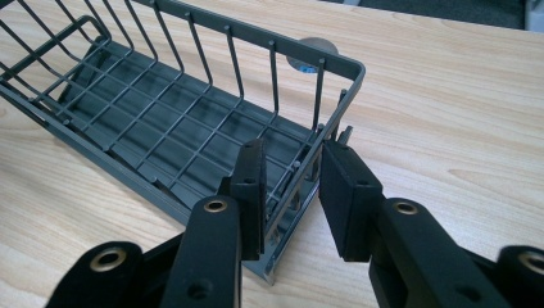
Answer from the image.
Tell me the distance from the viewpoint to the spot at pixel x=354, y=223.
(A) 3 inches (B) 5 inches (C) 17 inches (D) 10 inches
A

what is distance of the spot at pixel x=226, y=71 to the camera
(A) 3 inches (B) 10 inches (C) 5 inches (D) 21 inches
B

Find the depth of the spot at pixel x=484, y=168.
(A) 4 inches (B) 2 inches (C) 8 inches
C

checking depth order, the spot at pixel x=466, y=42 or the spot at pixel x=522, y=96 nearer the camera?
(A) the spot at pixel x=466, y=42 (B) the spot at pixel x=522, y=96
B

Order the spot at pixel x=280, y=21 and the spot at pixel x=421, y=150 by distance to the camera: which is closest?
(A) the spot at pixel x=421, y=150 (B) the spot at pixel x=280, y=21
A

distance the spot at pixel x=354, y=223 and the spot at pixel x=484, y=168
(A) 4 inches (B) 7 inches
B

